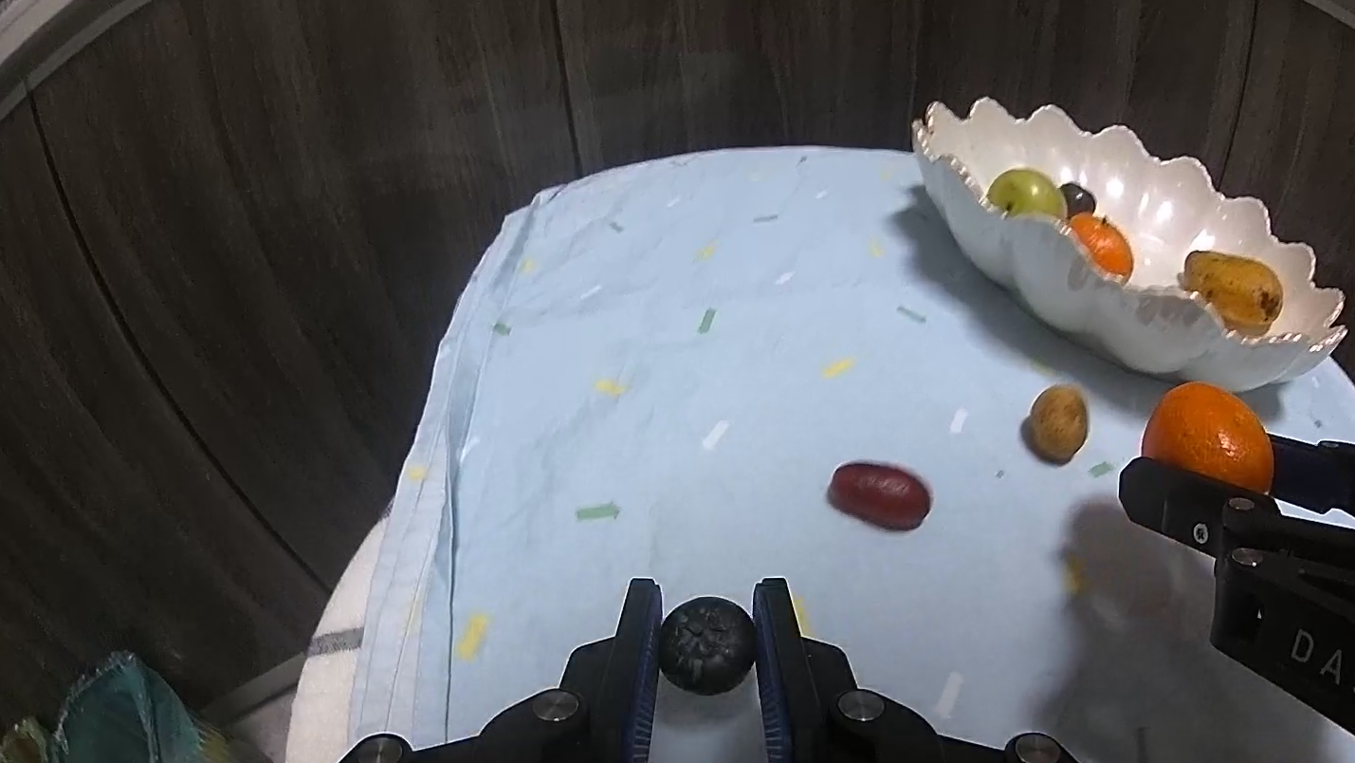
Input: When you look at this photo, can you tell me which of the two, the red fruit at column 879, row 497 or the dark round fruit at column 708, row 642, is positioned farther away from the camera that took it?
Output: The red fruit
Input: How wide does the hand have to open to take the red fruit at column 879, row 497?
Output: 0.8 in
